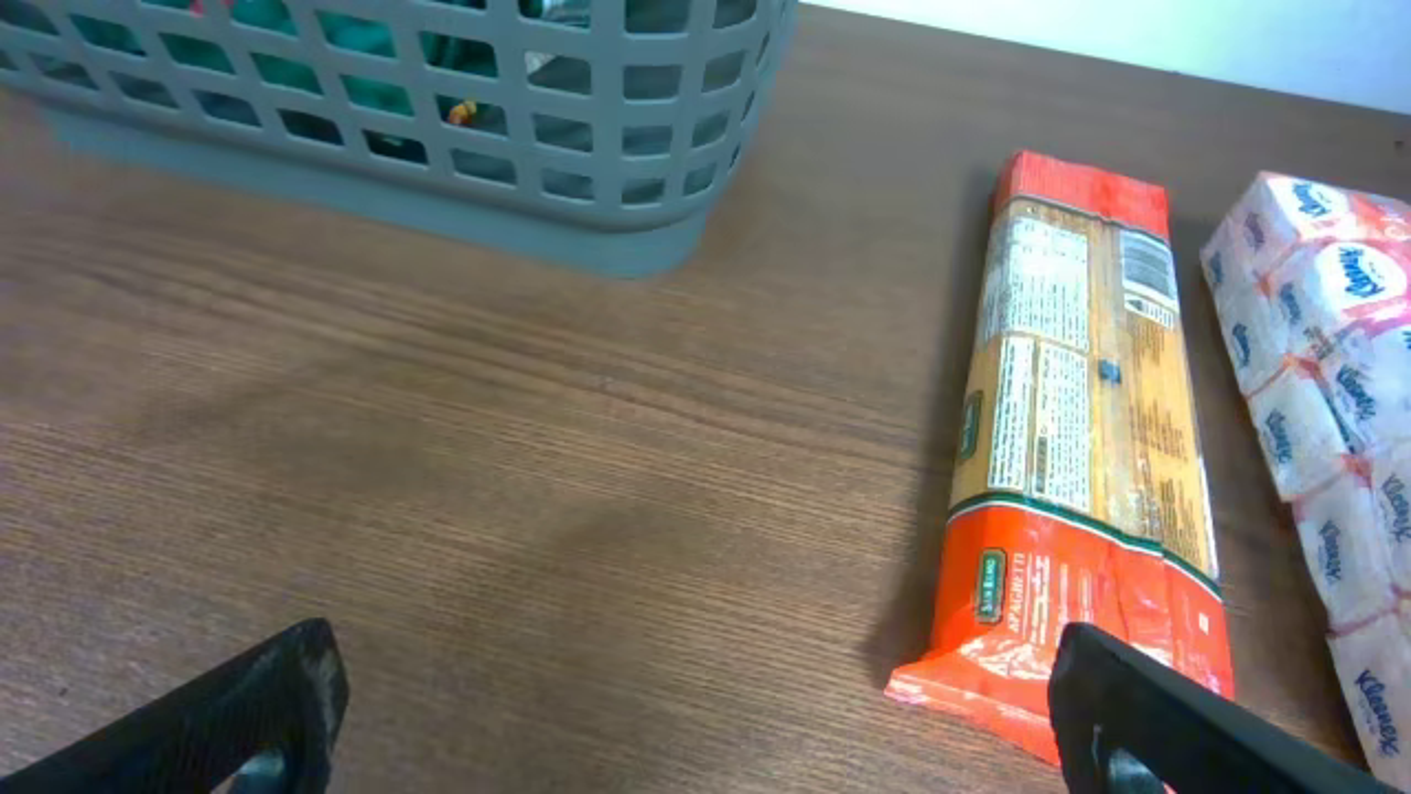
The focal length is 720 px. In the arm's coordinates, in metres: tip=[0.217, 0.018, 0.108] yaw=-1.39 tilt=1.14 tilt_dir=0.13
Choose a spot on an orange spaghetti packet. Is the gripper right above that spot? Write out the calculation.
Orange spaghetti packet: pixel (1081, 541)
Where the gripper would land: below the image
Offset right in the image ≈ 0.124 m
Offset up in the image ≈ 0.072 m
Image right, in the arm's axes = (cos(yaw), sin(yaw)) = (cos(-1.39), sin(-1.39)) = (0.180, -0.984)
Image up, in the arm's axes = (-sin(yaw), cos(yaw)) = (0.984, 0.180)
Move = offset right · image right + offset up · image up = 0.124 · (0.180, -0.984) + 0.072 · (0.984, 0.180) = (0.093, -0.109) m
Goal = tip + move = (0.217, 0.018) + (0.093, -0.109) = (0.310, -0.091) m
Distance to move = √(0.093² + (-0.109)²) = 0.143 m
Lined up (within 0.02 m)? 0.143 ≥ 0.02, so no
